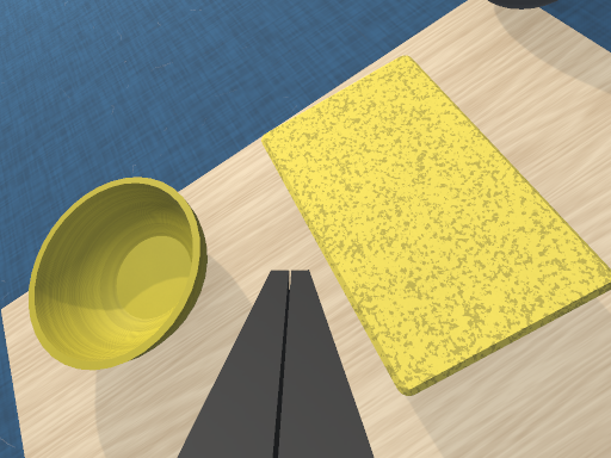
the bowl at (117,274) depth value: 6.2 inches.
nearest to cam (the sponge at (429,226)|the point at (326,49)): The sponge at (429,226).
the point at (41,384) minus the point at (378,193) depth: 1.8 inches.
distance from camera to the point at (571,132): 5.4 inches.
